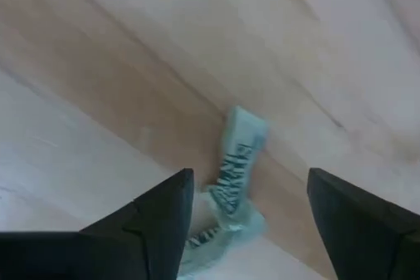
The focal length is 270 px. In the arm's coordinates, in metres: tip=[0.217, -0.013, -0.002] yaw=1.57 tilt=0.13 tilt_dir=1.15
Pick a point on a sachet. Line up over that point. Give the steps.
Sachet: at (237, 168)
Spot straight below the gripper: (247, 164)
Error right in the image ≈ -0.004 m
Error up in the image ≈ -0.001 m
Image right, in the arm's axes = (cos(yaw), sin(yaw)) = (cos(1.57), sin(1.57)) = (0.001, 1.000)
Image up, in the arm's axes = (-sin(yaw), cos(yaw)) = (-1.000, 0.001)
Move = error right * image right + error up * image up = -0.004 * (0.001, 1.000) + (-0.001) * (-1.000, 0.001) = (0.001, -0.004) m
Target = tip + move = (0.217, -0.013) + (0.001, -0.004) = (0.218, -0.017) m
Length of the move = sqrt(0.001^2 + (-0.004)^2) = 0.004 m
Already lined up (within 0.02 m)? 0.004 < 0.02, so yes
